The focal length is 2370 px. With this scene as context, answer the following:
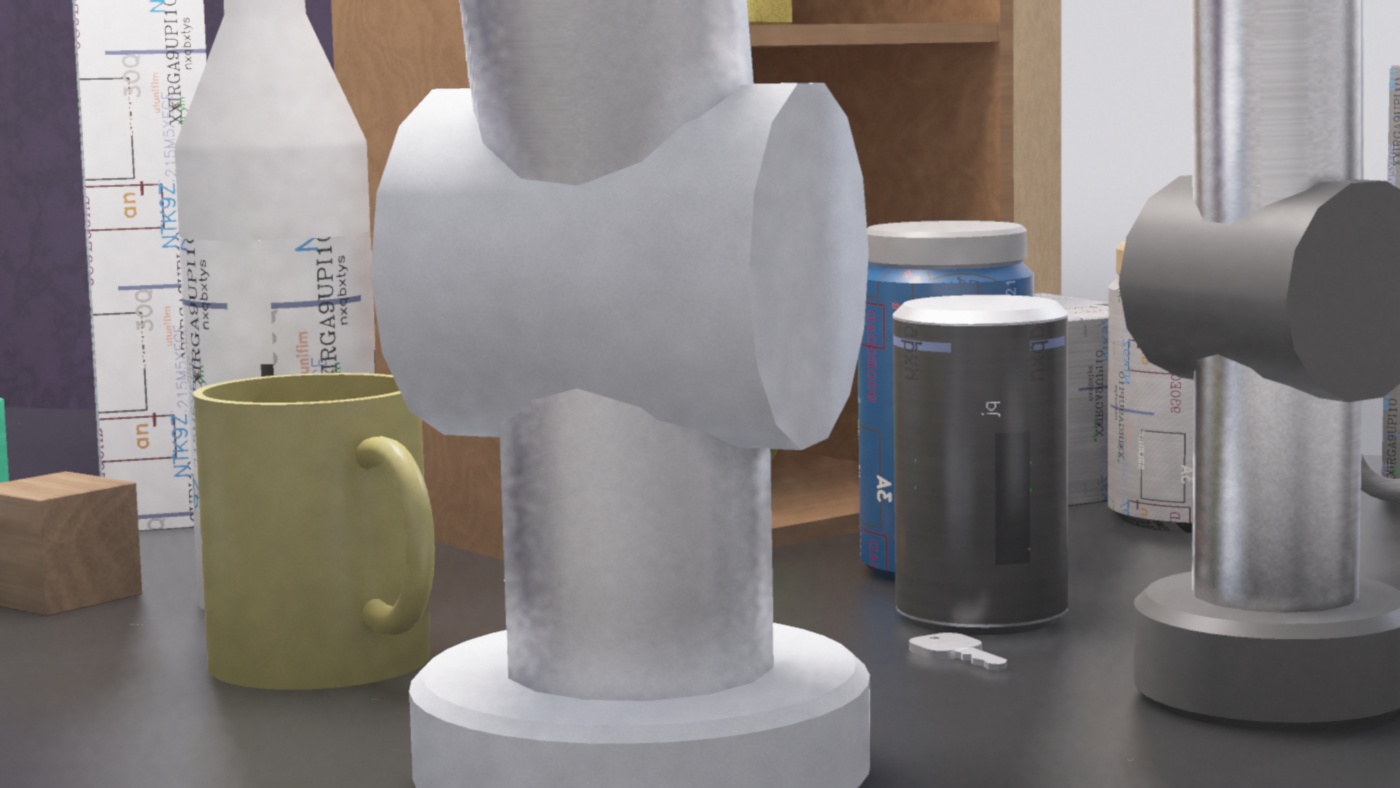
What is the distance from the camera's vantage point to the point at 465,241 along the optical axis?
2.168 ft

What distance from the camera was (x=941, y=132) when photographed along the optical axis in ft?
3.763

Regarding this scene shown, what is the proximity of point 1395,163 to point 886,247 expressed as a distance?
31.0 cm

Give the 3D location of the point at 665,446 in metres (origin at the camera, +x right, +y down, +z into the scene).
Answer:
(-0.010, 0.015, 0.667)

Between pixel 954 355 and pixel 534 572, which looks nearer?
pixel 534 572

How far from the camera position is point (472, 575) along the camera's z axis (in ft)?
3.314

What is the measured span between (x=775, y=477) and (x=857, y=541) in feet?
0.404

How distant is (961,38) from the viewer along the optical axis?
1.095 m

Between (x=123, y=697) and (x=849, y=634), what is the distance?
0.874ft

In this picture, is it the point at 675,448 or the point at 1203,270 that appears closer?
the point at 675,448

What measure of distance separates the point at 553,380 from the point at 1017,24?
189.7 cm

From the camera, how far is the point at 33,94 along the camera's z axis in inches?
181.23

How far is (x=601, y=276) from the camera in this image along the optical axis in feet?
2.115

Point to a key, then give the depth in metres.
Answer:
[955,649], 0.853 metres

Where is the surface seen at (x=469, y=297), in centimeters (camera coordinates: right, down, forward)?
(-6.4, -2.7, 66.2)

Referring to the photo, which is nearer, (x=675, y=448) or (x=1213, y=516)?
(x=675, y=448)

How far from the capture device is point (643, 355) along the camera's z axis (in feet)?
2.127

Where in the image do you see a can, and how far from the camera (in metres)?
[981, 463], 0.874 metres

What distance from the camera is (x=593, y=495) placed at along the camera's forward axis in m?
0.669
